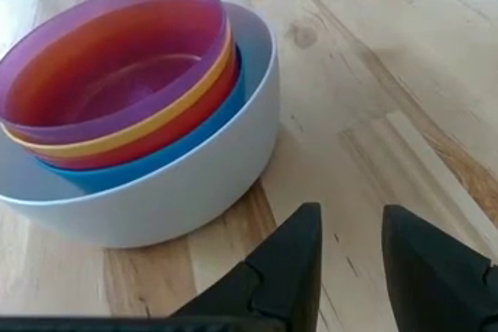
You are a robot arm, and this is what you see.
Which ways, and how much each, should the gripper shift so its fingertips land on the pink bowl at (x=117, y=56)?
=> 128 millimetres left, 17 millimetres up, 179 millimetres forward
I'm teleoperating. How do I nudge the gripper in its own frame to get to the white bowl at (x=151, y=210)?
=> 80 millimetres left, 34 millimetres down, 78 millimetres forward
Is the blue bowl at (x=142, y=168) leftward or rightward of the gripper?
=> left
